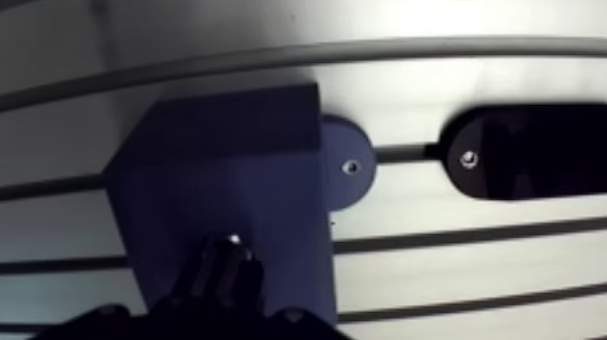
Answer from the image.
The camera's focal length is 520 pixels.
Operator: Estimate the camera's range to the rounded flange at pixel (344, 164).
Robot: Approximately 229 mm.
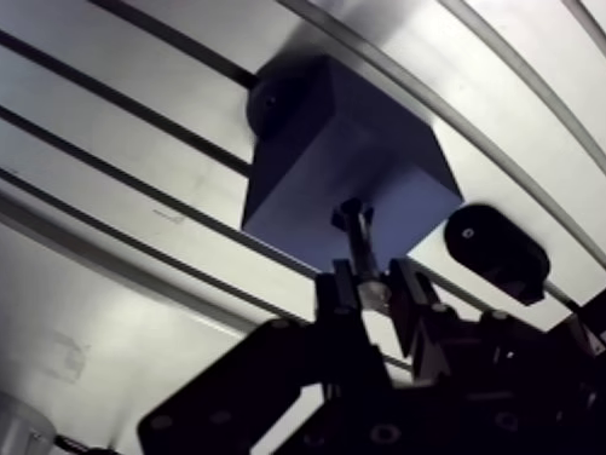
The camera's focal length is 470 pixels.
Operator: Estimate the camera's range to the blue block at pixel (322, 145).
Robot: Approximately 185 mm.
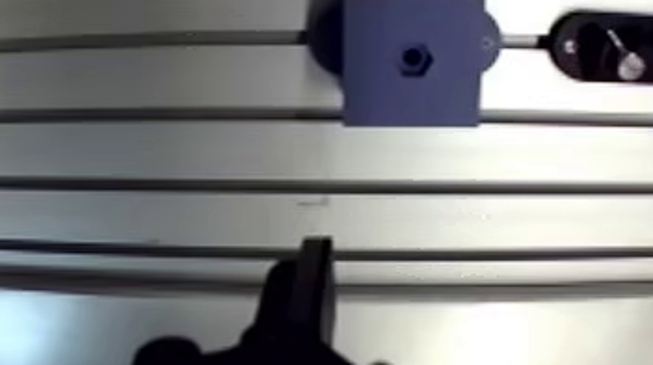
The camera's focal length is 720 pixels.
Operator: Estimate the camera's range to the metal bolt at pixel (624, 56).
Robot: Approximately 389 mm.
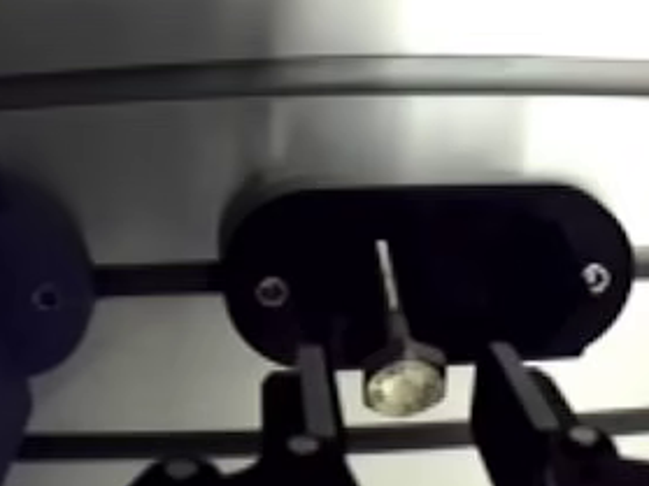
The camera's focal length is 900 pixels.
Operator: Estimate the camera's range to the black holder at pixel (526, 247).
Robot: Approximately 208 mm.
